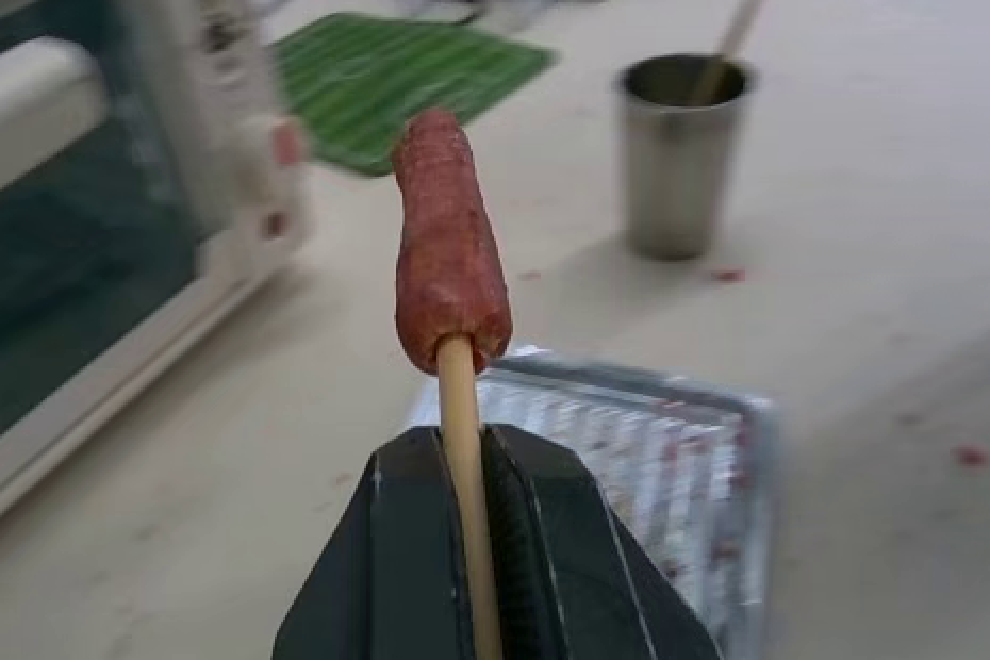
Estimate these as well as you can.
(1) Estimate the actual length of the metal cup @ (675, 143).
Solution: Based on the photo, the length of the metal cup @ (675, 143) is estimated at 0.095 meters.
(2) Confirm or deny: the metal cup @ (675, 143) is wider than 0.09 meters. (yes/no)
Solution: No
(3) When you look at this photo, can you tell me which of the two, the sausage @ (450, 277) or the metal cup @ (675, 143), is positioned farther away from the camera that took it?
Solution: From the camera's viewpoint, the farther of the sausage @ (450, 277) and the metal cup @ (675, 143) is the metal cup.
